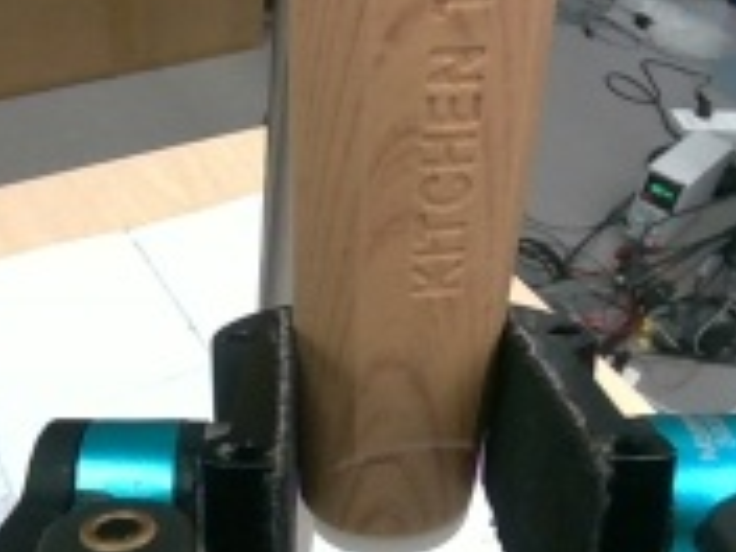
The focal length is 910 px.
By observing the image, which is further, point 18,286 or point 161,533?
point 18,286

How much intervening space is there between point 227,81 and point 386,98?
83.34 inches

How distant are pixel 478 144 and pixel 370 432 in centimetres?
3.3

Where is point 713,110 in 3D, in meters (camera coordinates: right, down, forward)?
(0.810, -0.385, 2.250)

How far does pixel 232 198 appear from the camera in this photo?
0.639 metres

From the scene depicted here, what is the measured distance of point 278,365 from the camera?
94 millimetres

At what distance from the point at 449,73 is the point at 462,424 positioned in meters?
0.039

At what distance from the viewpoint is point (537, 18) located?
0.286 ft

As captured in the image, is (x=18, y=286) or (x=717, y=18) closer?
(x=18, y=286)

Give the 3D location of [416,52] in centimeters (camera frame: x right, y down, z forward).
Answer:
(0.4, -2.0, 8.5)

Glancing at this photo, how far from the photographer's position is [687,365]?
5.162 ft

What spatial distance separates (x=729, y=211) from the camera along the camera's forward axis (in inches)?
71.24

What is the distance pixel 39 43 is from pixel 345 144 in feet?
6.550

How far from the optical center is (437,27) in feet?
0.275

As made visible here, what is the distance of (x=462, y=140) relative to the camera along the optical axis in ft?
0.290

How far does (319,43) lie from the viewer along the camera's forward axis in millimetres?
88

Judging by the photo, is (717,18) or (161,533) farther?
(717,18)

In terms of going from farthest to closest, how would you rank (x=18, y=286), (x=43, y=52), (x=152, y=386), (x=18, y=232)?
(x=43, y=52), (x=18, y=232), (x=18, y=286), (x=152, y=386)

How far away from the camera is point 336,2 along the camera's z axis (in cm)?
8.5

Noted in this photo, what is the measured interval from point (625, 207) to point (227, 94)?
90.3 centimetres

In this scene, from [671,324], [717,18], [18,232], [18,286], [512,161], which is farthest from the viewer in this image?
[717,18]

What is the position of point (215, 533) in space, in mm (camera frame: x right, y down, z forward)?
(-13, 23, 78)
